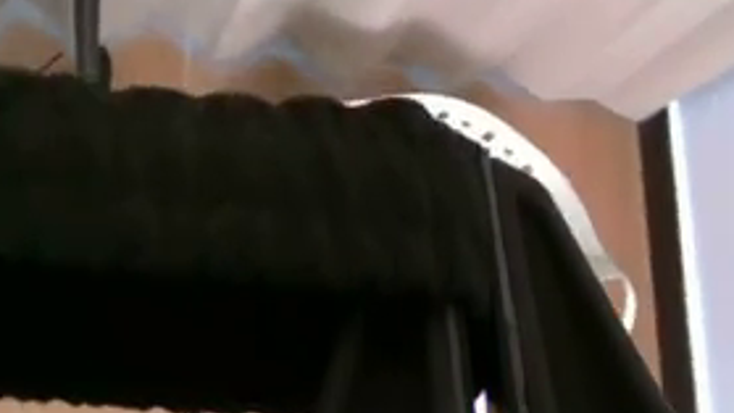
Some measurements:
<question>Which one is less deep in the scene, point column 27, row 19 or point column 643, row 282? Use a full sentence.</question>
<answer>For point column 27, row 19 versus point column 643, row 282, closer to the camera is point column 27, row 19.</answer>
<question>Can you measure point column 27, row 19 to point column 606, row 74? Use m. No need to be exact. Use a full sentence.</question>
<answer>The Euclidean distance from point column 27, row 19 to point column 606, row 74 measures 1.0 m.</answer>
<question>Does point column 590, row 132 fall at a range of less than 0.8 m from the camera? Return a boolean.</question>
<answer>False</answer>
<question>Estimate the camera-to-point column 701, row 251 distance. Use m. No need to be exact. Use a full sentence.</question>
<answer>The distance from the camera to point column 701, row 251 is 1.4 m.</answer>
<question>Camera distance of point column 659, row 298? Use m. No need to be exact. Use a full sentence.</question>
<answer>Point column 659, row 298 lies at roughly 1.5 m from the camera.</answer>
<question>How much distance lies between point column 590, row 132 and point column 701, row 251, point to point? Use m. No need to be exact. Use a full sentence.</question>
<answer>The distance of point column 590, row 132 from point column 701, row 251 is about 0.3 m.</answer>
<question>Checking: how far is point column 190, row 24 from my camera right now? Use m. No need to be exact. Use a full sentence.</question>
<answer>Point column 190, row 24 lies at roughly 1.3 m from the camera.</answer>
